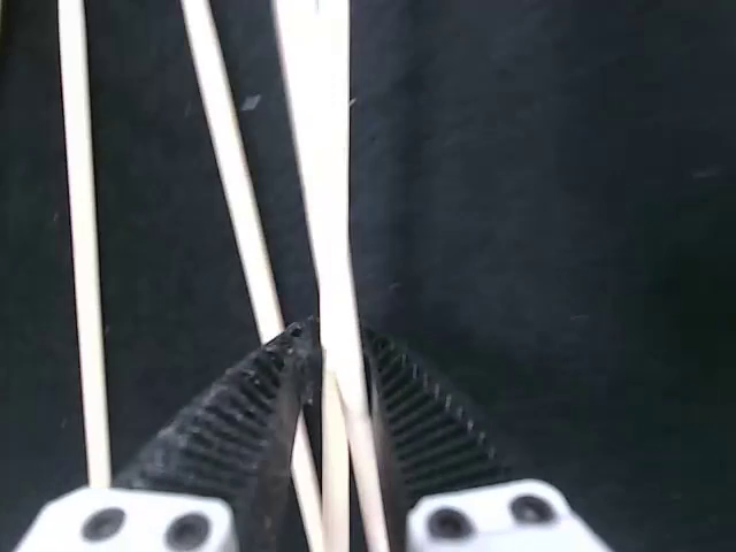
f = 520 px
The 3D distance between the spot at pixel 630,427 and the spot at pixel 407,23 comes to 0.13 m.
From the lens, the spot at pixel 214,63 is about 0.14 m away.
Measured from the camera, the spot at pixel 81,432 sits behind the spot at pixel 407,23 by 0.02 m.
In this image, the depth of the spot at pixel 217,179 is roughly 0.14 m.
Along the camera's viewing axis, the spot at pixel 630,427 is 0.15 m out.
